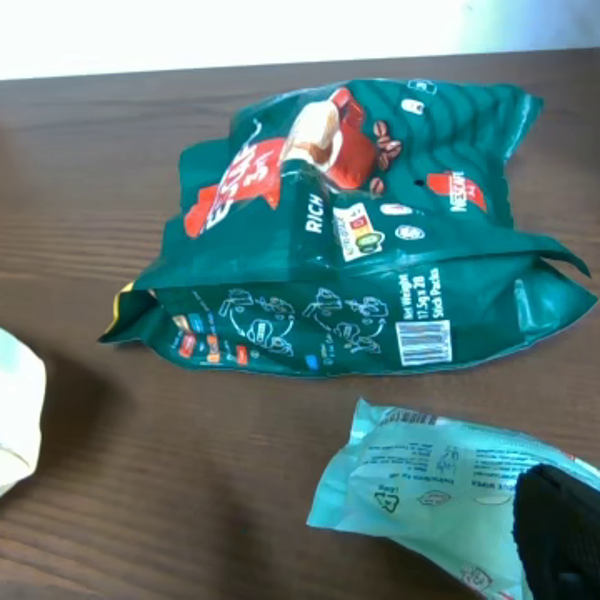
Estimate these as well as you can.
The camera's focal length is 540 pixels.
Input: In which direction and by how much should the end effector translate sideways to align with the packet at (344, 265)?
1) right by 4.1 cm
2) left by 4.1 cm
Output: 1)
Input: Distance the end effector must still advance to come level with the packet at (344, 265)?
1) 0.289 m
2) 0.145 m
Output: 2)
